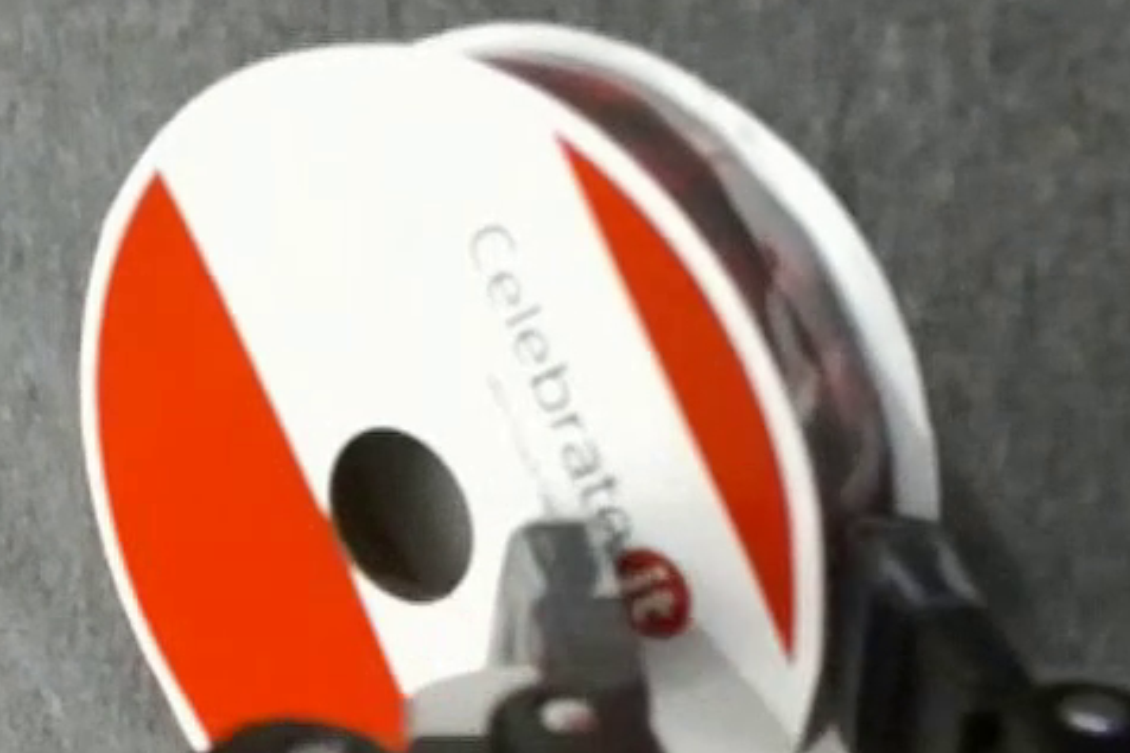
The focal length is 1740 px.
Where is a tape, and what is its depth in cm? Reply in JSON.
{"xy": [490, 300], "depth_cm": 16.6}
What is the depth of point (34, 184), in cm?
25.4
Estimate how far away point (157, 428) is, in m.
0.203
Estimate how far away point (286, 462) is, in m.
0.191
